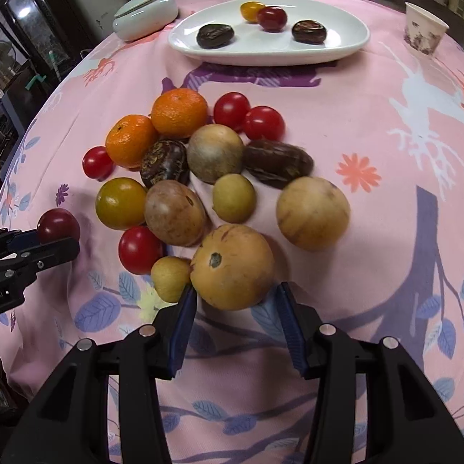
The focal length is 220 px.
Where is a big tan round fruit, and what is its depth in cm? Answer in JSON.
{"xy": [233, 261], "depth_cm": 10.2}
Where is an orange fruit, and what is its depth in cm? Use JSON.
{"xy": [132, 136], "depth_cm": 14.1}
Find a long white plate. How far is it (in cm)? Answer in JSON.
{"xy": [253, 45], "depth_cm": 18.7}
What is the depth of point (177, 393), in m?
0.116
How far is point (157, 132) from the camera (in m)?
0.154
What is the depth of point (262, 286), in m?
0.104
